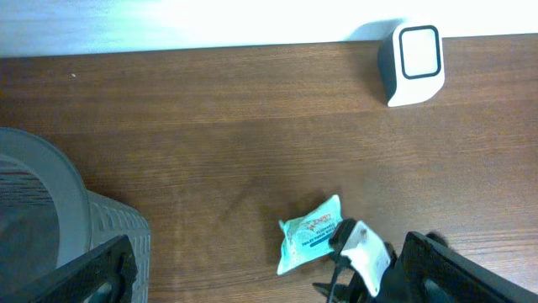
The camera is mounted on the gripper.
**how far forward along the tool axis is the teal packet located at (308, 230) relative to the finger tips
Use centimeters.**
The teal packet located at (308, 230) is 26.1 centimeters ahead.

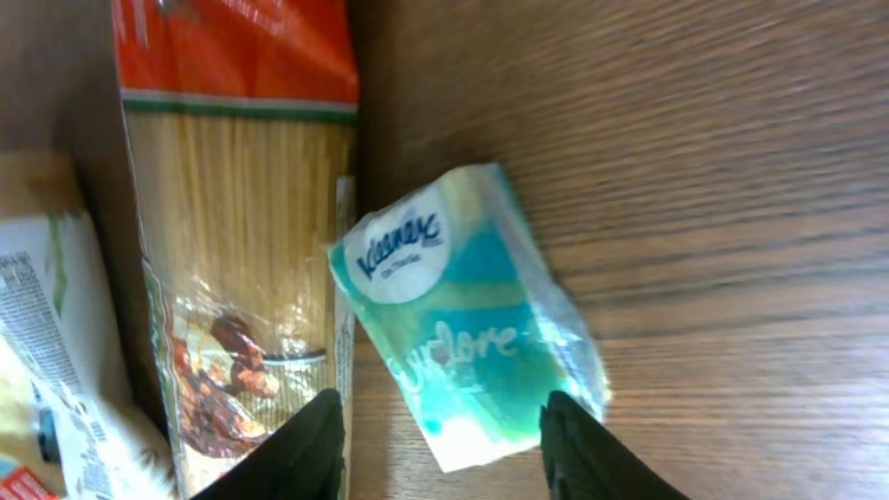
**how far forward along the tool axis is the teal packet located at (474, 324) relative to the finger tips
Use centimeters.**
The teal packet located at (474, 324) is 2.4 centimeters ahead.

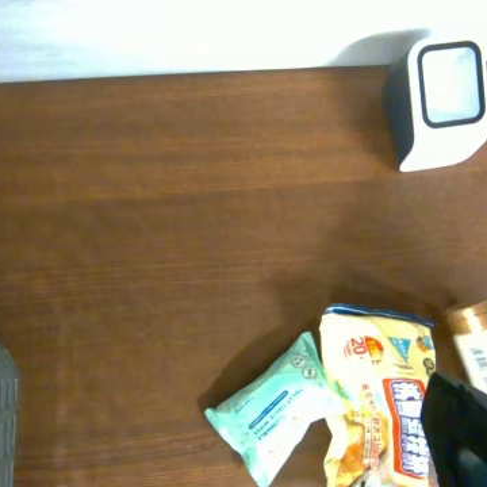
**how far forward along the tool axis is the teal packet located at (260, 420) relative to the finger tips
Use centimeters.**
The teal packet located at (260, 420) is 22.7 centimeters ahead.

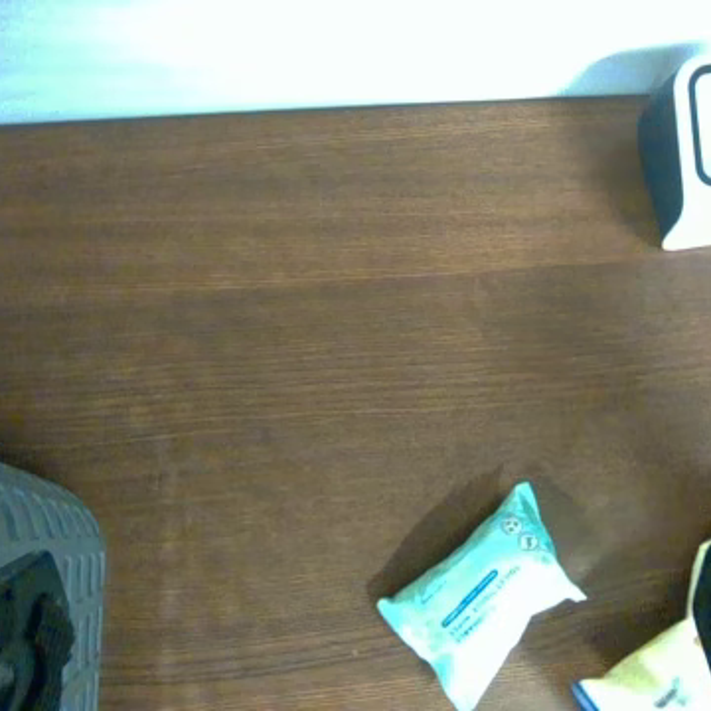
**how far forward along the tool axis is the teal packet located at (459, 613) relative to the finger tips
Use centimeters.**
The teal packet located at (459, 613) is 23.0 centimeters ahead.

